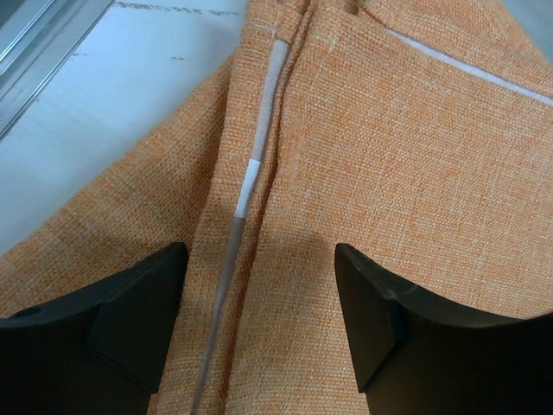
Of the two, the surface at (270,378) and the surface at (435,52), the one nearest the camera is the surface at (270,378).
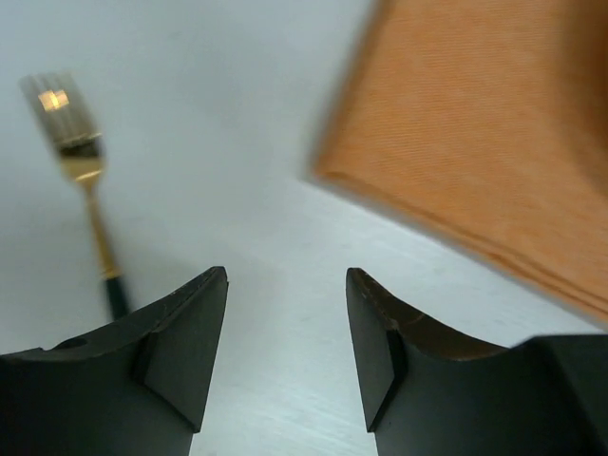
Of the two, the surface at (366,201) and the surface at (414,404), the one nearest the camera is the surface at (414,404).
